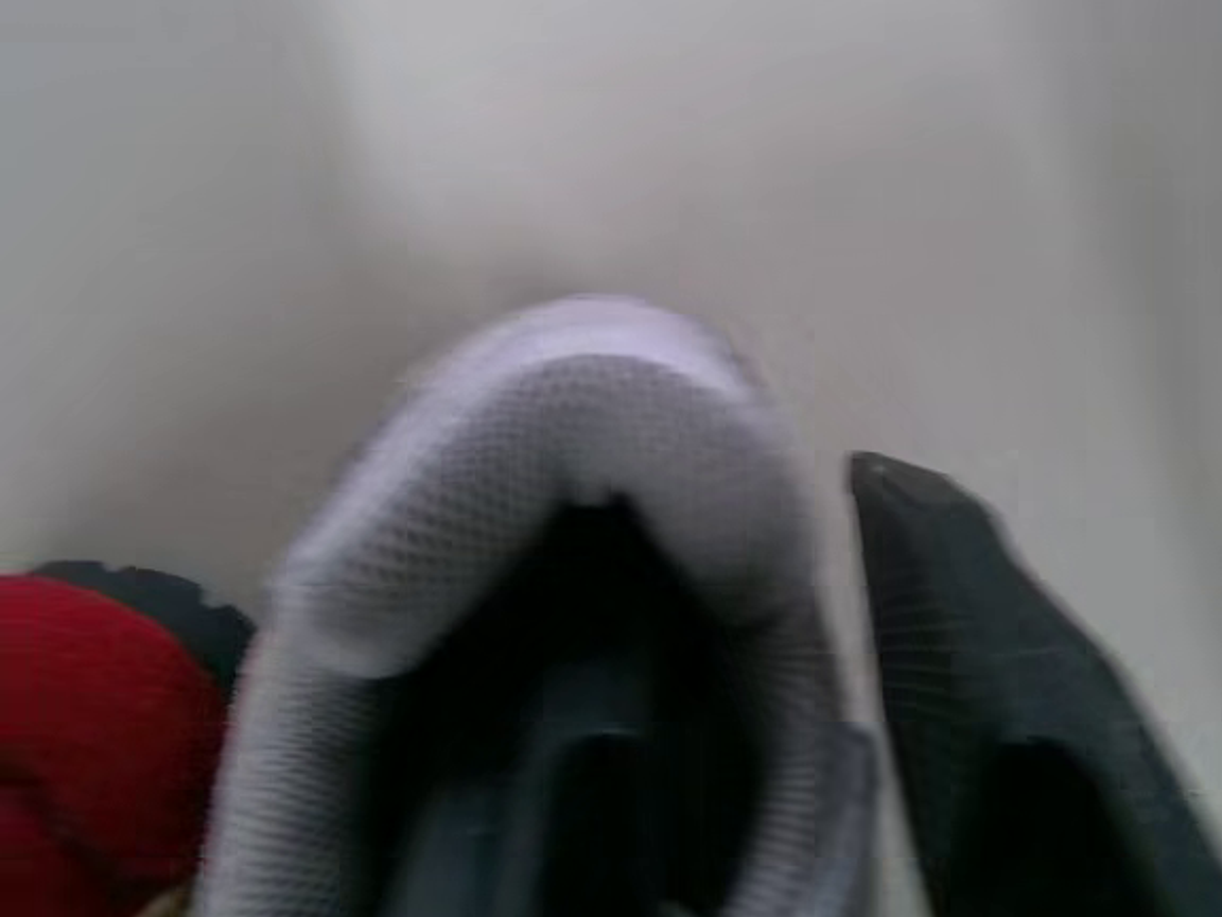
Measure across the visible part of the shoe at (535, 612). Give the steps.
Real span ≈ 4.3 cm
Edge pixels: (274, 612), (817, 612)
Span in pixels = 817 − 274 = 543 px
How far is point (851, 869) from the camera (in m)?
0.067
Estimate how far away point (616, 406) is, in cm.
6.3
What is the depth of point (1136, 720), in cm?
5.9
